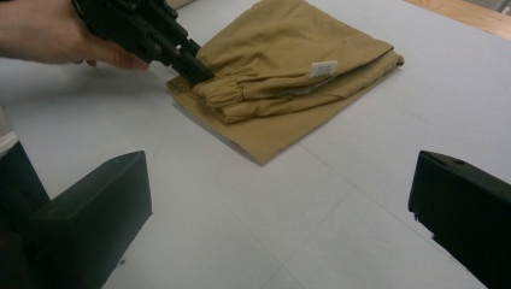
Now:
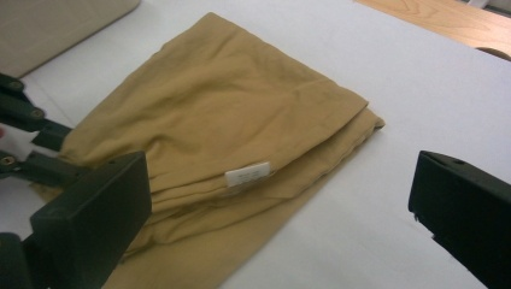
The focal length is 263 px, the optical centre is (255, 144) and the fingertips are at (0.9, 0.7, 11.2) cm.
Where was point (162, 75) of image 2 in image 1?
[256, 21]
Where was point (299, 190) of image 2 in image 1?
[348, 93]
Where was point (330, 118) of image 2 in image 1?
[368, 53]
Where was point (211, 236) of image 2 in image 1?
[291, 115]
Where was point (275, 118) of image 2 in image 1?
[330, 54]
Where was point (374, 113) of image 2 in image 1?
[397, 53]
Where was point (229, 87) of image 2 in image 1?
[298, 35]
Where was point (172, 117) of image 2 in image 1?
[263, 47]
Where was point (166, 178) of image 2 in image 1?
[267, 73]
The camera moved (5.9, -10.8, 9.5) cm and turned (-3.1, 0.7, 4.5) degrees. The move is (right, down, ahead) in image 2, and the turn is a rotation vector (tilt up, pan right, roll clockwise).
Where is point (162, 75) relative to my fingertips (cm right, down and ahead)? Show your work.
In image 1: (256, 21)
Lens distortion: small
Corrected for the turn = (256, 21) rotated by (3.1, -0.7, -4.5) degrees = (242, 4)
Parallax in x = 242 − 162 = 80 px
Pixels from centre = 242 − 255 = -13 px
Depth = (focal length × move right − pixels from centre × move ahead) ÷ parallax = (263 × 5.9 − (-13) × 9.5) ÷ 80 = (1551.7 − (-123.5)) ÷ 80 = 1675.2 ÷ 80 = 20.9 cm
Right of the camera = (x − centre x) × depth ÷ focal length = (162 − 255) × 20.9 ÷ 263 = -7.4 cm
Down from the camera = (y − centre y) × depth ÷ focal length = (75 − 144) × 20.9 ÷ 263 = -5.5 cm
Offset = (right, down, depth) − fingertips = (-7.4, -5.5, 20.9) − (0.9, 0.7, 11.2) = (-8.3, -6.2, 9.7) cm
Between the fingers? no
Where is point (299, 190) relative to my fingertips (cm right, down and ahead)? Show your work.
In image 1: (348, 93)
Lens distortion: small
Corrected for the turn = (348, 93) rotated by (3.1, -0.7, -4.5) degrees = (341, 71)
Parallax in y = 71 − 190 = -119 px
Pixels from centre = 71 − 144 = -73 px
Depth = (focal length × move down − pixels from centre × move ahead) ÷ parallax = (263 × (-10.8) − (-73) × 9.5) ÷ (-119) = (-2840.4 − (-693.5)) ÷ (-119) = -2146.9 ÷ (-119) = 18.0 cm
Right of the camera = (x − centre x) × depth ÷ focal length = (299 − 255) × 18.0 ÷ 263 = 3.0 cm
Down from the camera = (y − centre y) × depth ÷ focal length = (190 − 144) × 18.0 ÷ 263 = 3.1 cm
Offset = (right, down, depth) − fingertips = (3.0, 3.1, 18.0) − (0.9, 0.7, 11.2) = (2.1, 2.4, 6.8) cm
Between the fingers? no
